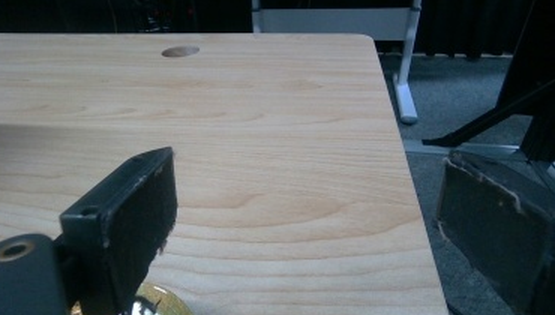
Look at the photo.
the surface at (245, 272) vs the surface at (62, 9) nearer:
the surface at (245, 272)
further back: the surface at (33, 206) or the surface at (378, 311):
the surface at (33, 206)
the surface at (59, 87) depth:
34.0 centimeters
